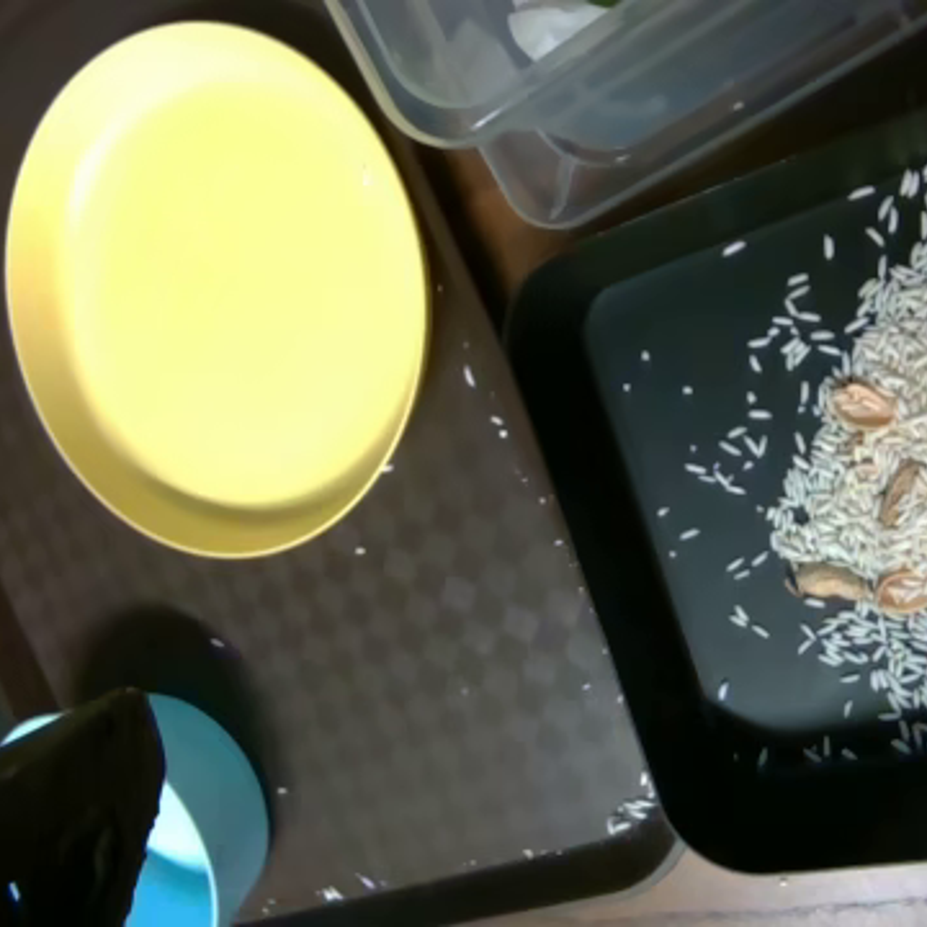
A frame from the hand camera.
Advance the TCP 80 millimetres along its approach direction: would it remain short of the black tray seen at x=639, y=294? yes
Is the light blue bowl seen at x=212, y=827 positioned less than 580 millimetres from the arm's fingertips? yes
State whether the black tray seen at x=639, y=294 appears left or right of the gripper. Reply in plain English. The black tray seen at x=639, y=294 lies to the gripper's right.
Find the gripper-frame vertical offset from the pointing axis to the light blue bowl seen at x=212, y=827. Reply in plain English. For the arm to point straight at the light blue bowl seen at x=212, y=827, its up/down shift in the end effector's frame is 182 millimetres down.
